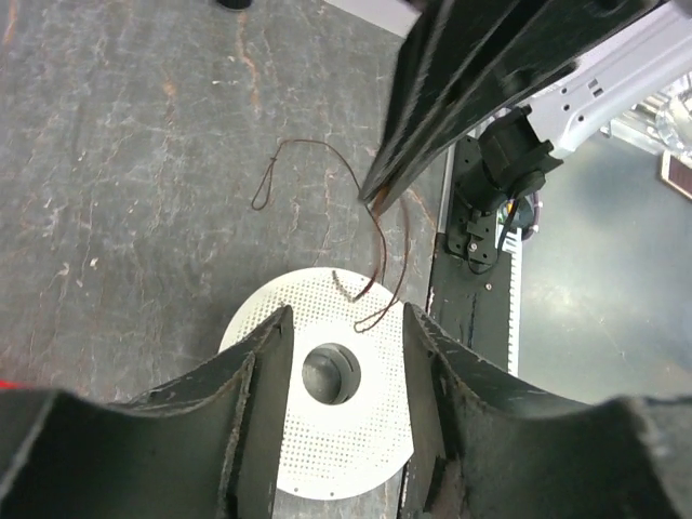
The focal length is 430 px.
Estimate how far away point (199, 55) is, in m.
0.535
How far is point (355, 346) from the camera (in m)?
0.392
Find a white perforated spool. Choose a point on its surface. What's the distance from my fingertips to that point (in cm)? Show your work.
Where the fingertips would meet: pixel (345, 316), depth ≈ 14.9 cm
White perforated spool: pixel (342, 449), depth ≈ 35.4 cm
Ahead = object depth - fingertip depth = 35.4 - 14.9 = 20.5 cm
Right of the fingertips ≈ -0.6 cm
Down from the fingertips ≈ 13.9 cm
Distance = √(ahead² + right² + down²) = √(20.5² + (-0.6)² + 13.9²) = 24.8 cm
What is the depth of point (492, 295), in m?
0.542
